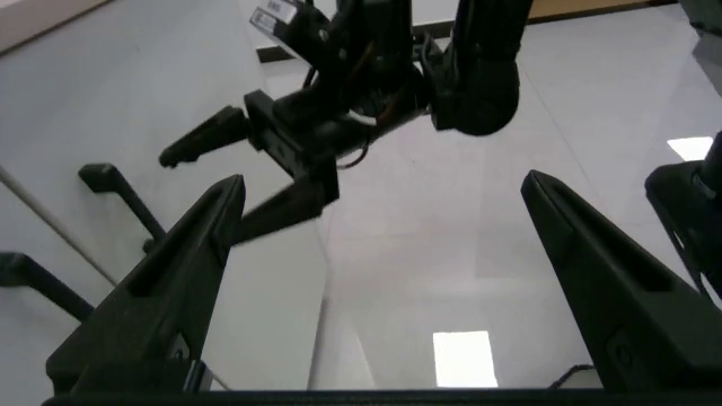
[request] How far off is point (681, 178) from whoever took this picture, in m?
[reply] About 0.454 m from the camera.
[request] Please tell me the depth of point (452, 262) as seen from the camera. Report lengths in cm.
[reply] The camera is 94.3 cm from point (452, 262).
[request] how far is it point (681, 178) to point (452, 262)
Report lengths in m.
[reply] Close to 0.545 m.
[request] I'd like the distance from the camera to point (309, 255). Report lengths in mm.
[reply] Roughly 785 mm from the viewpoint.
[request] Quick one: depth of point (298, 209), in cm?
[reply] It's about 24.2 cm away.
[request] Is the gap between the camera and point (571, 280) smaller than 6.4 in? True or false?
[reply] True
